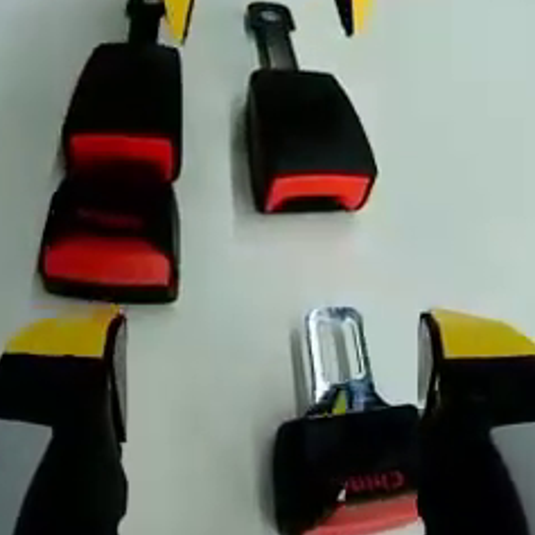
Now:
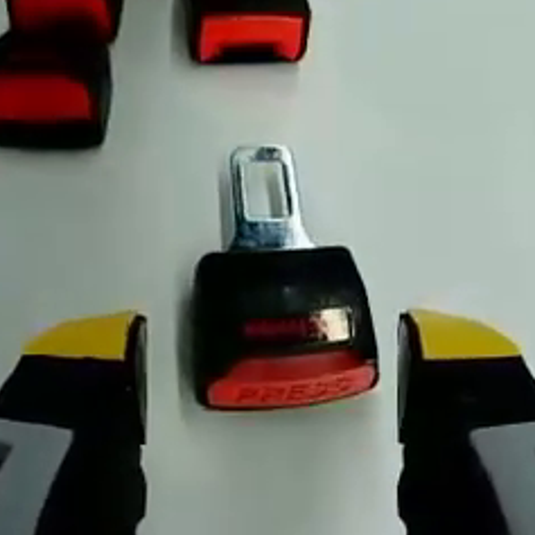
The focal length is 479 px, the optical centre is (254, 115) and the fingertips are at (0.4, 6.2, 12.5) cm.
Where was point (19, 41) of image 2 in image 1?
[85, 194]
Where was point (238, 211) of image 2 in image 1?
[312, 372]
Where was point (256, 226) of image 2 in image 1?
[330, 389]
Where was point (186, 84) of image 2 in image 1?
[252, 235]
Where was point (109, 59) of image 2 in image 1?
[176, 207]
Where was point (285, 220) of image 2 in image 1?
[356, 380]
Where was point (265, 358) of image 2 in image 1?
[342, 507]
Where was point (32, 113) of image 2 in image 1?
[107, 277]
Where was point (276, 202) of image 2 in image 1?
[346, 361]
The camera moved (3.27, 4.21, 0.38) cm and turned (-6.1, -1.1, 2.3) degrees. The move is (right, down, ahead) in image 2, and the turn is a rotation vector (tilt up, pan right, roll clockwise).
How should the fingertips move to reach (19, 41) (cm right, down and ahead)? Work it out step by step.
Same point in image 1: (85, 194)
Lens distortion: too large to triangulate
Depth ≈ 16.9 cm
Right of the camera ≈ -9.1 cm
Down from the camera ≈ -2.9 cm
From the fingertips = (right, down, depth) − fingertips = (-9.1, -2.9, 16.9) − (0.4, 6.2, 12.5) = (-9.5, -9.1, 4.4) cm
Between the fingers? no
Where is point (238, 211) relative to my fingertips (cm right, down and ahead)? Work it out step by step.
Same point in image 1: (312, 372)
Lens distortion: too large to triangulate
Depth ≈ 15.6 cm
Right of the camera = (x − centre x) × depth / focal length = (238 − 254) × 15.6 / 479 = -0.5 cm
Down from the camera = (y − centre y) × depth / focal length = (211 − 115) × 15.6 / 479 = 3.1 cm
From the fingertips = (right, down, depth) − fingertips = (-0.5, 3.1, 15.6) − (0.4, 6.2, 12.5) = (-0.9, -3.1, 3.1) cm
Between the fingers? no
